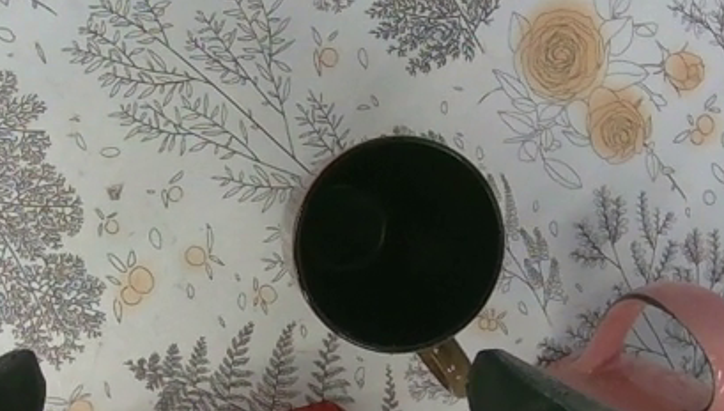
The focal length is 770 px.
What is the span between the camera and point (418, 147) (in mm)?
243

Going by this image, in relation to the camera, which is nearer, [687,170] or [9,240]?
[9,240]

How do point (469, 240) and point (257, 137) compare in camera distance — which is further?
point (257, 137)

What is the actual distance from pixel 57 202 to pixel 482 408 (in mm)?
209

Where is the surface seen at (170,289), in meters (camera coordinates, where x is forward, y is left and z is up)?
(0.305, 0.078, -0.034)

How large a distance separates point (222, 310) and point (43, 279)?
2.89 inches

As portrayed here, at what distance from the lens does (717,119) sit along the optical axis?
0.36 meters

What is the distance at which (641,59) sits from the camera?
0.35 metres

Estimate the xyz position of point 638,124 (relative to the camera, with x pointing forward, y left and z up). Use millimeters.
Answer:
(355, -118, 34)

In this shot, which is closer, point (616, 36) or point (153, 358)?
point (153, 358)

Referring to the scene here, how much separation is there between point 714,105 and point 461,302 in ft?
0.60

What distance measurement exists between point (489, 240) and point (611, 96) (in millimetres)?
134

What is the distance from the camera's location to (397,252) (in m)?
0.31

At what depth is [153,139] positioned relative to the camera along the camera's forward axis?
0.30 meters

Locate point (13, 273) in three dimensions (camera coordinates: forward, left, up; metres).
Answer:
(0.289, 0.139, -0.027)

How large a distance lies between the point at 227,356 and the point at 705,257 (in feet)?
0.72

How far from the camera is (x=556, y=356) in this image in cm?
35.1

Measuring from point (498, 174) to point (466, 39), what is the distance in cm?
5.8

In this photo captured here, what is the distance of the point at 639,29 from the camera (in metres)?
0.35

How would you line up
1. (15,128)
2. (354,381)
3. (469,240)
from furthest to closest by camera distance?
(354,381), (15,128), (469,240)

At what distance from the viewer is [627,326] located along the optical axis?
29.4 centimetres

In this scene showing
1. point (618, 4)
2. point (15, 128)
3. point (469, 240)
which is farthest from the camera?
point (618, 4)

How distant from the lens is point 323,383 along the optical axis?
324mm
